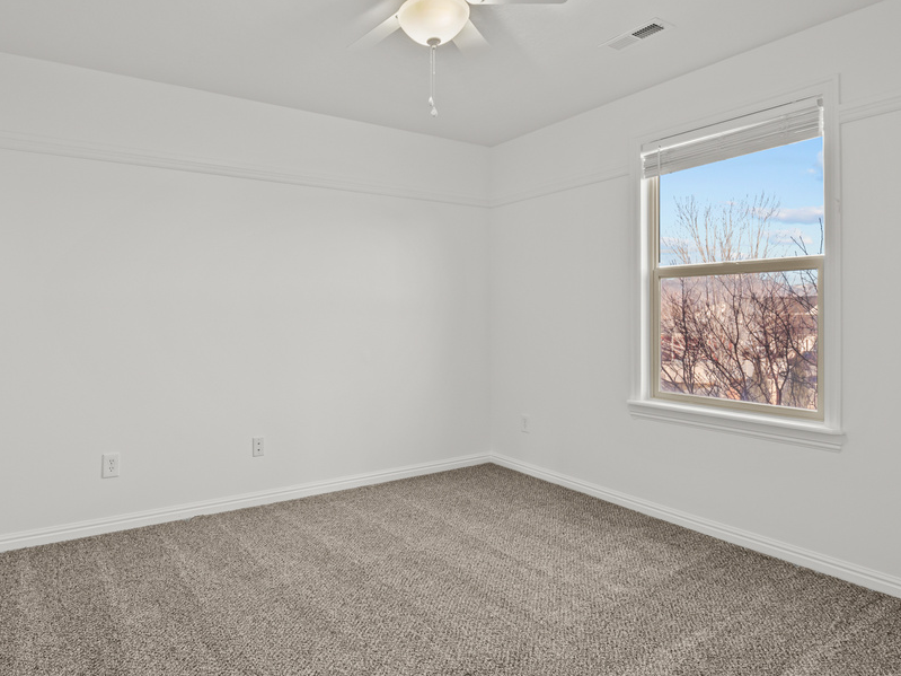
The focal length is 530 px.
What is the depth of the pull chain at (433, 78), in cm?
186.0
